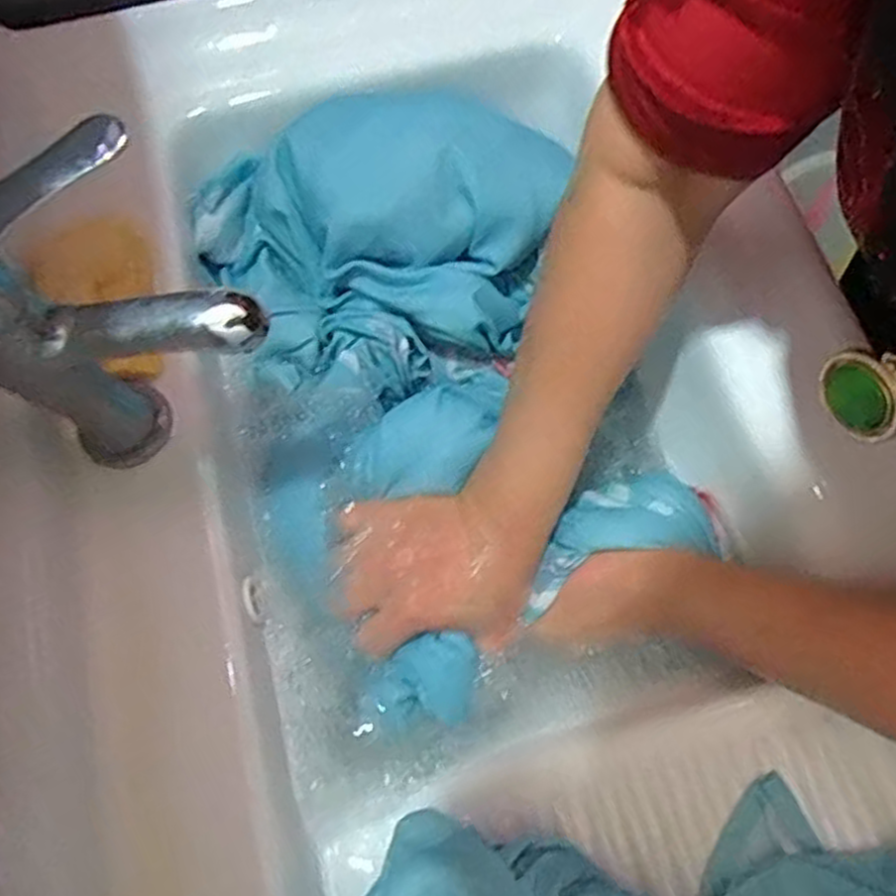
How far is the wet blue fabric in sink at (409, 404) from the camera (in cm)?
46.6
